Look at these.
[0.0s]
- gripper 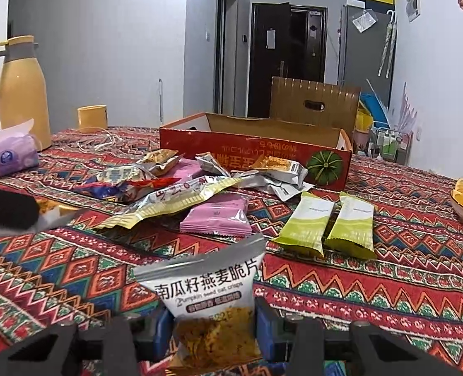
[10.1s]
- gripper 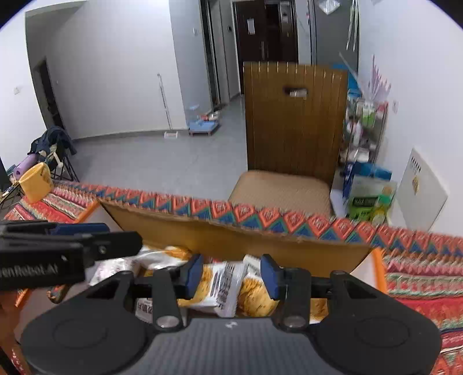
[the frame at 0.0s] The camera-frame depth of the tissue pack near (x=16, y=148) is 513 mm.
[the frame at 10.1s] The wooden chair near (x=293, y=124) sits 747 mm from the camera.
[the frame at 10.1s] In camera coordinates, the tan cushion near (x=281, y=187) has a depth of 805 mm.
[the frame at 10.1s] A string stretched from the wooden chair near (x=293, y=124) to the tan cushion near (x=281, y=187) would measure 250 mm.
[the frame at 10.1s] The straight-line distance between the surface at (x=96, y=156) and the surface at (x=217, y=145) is 1704 mm.
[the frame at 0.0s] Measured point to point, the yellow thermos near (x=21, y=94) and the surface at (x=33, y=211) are 670 mm apart.
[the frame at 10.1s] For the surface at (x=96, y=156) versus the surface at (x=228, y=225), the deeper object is the surface at (x=96, y=156).
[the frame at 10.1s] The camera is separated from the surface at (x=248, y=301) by 176 mm.
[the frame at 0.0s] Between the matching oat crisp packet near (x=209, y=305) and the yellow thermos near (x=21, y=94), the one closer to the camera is the matching oat crisp packet.
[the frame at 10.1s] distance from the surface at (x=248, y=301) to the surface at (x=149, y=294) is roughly 114 mm
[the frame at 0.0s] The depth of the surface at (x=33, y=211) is 131 mm.
